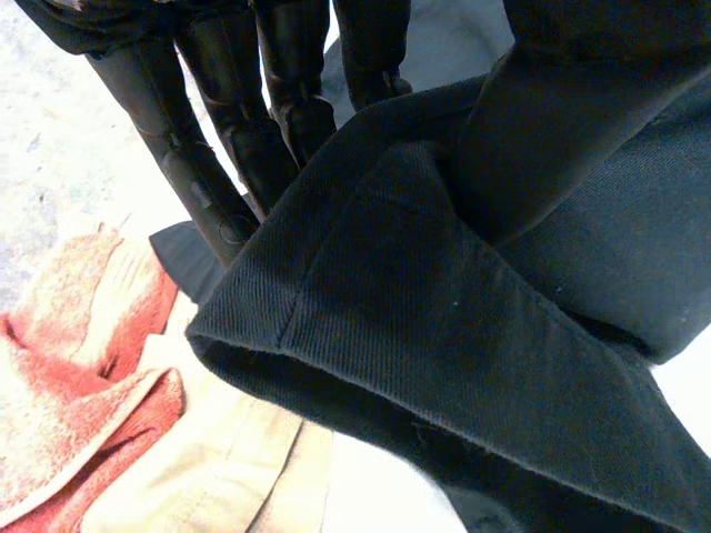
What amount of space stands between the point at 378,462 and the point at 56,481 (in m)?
0.19

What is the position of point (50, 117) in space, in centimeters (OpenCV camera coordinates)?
(-38.4, -19.2, 54.1)

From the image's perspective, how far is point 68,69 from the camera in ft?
1.77

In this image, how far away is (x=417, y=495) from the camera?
21.1 centimetres

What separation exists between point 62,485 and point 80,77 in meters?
0.51

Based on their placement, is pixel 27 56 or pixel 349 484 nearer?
pixel 349 484

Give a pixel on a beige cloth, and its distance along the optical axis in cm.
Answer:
(223, 468), 23.3 cm

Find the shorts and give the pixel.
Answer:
(444, 322)

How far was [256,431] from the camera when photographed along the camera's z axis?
9.47 inches

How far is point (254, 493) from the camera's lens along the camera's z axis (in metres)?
0.23

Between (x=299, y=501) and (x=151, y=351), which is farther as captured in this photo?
(x=151, y=351)

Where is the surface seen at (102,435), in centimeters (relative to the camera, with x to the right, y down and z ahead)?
(-15.0, 9.8, 25.5)

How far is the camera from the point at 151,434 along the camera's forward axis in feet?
0.89

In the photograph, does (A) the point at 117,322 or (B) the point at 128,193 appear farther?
(B) the point at 128,193

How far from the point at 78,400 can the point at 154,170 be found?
0.46 m

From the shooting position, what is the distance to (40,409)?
0.828 ft

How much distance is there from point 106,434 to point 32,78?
0.49 meters

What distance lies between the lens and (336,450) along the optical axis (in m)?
0.24

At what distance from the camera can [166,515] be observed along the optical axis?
0.22 meters
